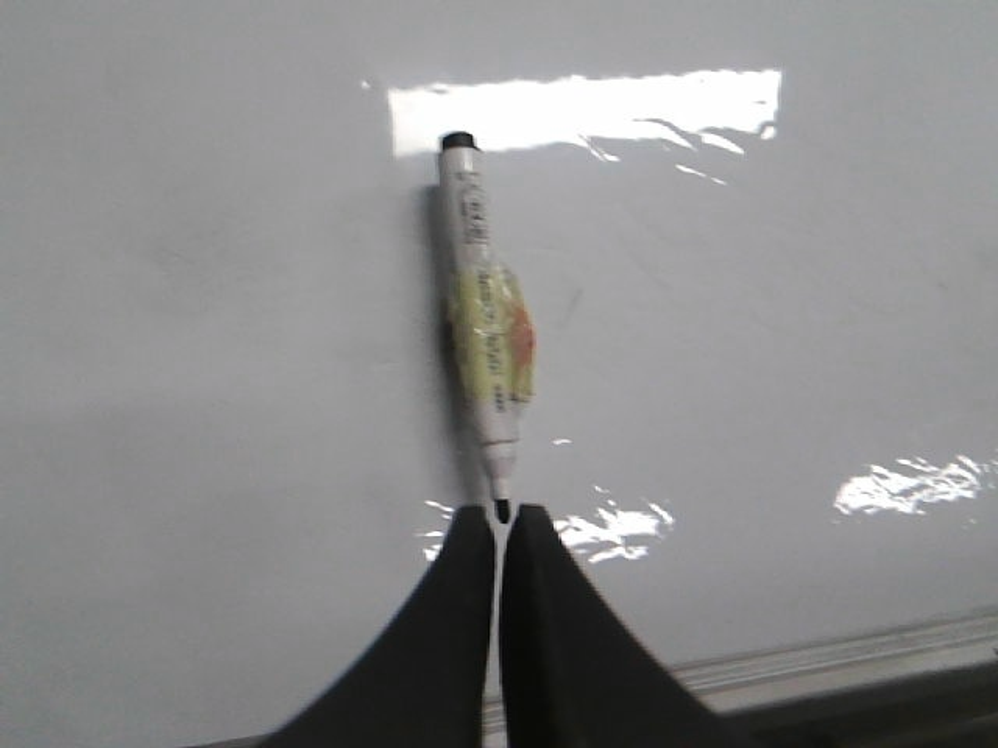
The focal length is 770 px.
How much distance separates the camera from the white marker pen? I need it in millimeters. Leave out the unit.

248

